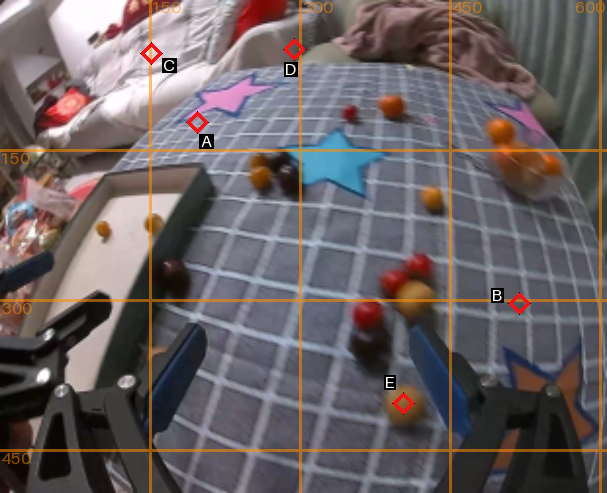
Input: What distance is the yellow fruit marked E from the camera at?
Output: 12.5 cm
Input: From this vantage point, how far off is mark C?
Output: 129.2 cm
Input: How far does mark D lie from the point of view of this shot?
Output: 77.7 cm
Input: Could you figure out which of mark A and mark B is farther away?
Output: mark A
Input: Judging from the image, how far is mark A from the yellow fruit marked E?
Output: 48.9 cm
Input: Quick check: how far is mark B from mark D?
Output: 101.7 cm
